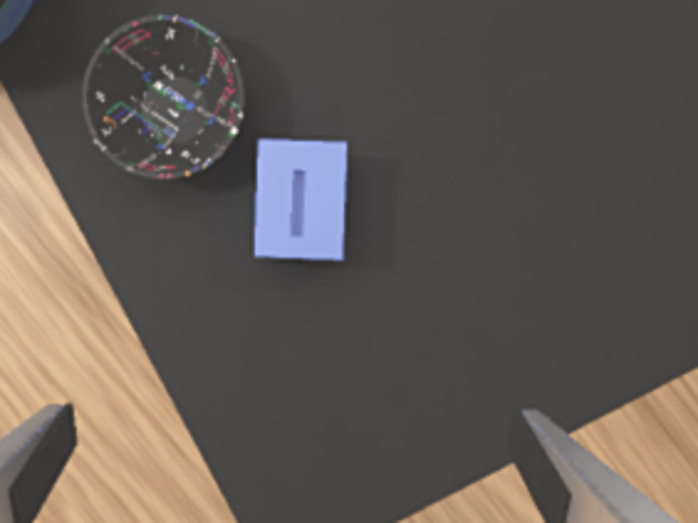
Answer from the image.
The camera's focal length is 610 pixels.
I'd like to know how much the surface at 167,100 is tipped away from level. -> Approx. 0 deg
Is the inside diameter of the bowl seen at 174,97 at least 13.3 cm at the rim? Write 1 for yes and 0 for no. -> 0
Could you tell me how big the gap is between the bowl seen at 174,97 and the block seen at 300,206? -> Approx. 1.4 cm
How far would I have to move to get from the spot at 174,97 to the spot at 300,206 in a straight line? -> Approx. 10.6 cm
